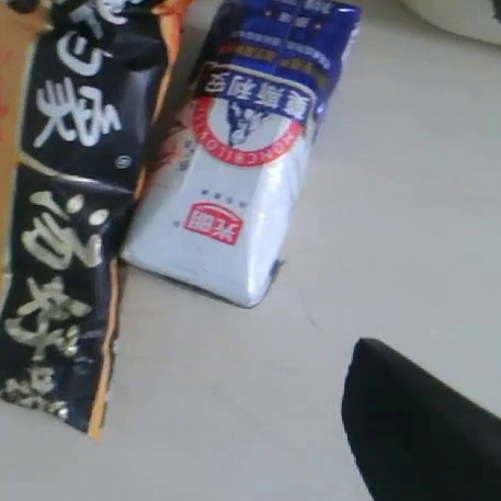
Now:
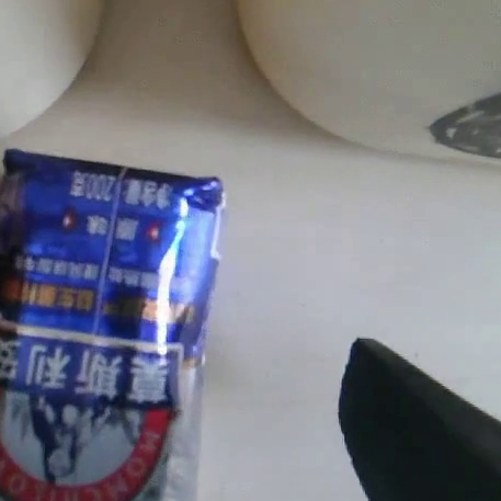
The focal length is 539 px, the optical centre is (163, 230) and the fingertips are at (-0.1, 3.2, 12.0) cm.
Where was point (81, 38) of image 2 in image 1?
out of view
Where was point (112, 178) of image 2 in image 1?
out of view
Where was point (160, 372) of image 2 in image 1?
[303, 102]
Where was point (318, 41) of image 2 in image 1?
out of view
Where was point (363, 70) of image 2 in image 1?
out of view
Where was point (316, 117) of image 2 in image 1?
[416, 3]
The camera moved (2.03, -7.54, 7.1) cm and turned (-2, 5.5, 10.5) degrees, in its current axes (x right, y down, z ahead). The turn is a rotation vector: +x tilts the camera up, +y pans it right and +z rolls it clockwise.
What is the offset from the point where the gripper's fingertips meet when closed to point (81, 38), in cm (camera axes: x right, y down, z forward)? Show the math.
Match in image 1: out of view, so can't triangulate
Depth by eye ≈ 13.7 cm
Right of the camera = (x - centre x) · depth / focal length = (81 - 163) · 13.7 / 539 = -2.1 cm
Down from the camera = (y - centre y) · depth / focal length = (38 - 230) · 13.7 / 539 = -4.9 cm
Offset = (right, down, depth) - fingertips = (-2.1, -4.9, 13.7) - (-0.1, 3.2, 12.0) = (-2.0, -8.1, 1.7) cm
Between the fingers? no
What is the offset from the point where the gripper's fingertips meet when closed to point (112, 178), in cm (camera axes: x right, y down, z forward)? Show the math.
Match in image 1: out of view, so can't triangulate
Depth by eye ≈ 10.0 cm
Right of the camera = (x - centre x) · depth / focal length = (112 - 163) · 10.0 / 539 = -0.9 cm
Down from the camera = (y - centre y) · depth / focal length = (178 - 230) · 10.0 / 539 = -1.0 cm
Offset = (right, down, depth) - fingertips = (-0.9, -1.0, 10.0) - (-0.1, 3.2, 12.0) = (-0.8, -4.2, -2.0) cm
Between the fingers? no
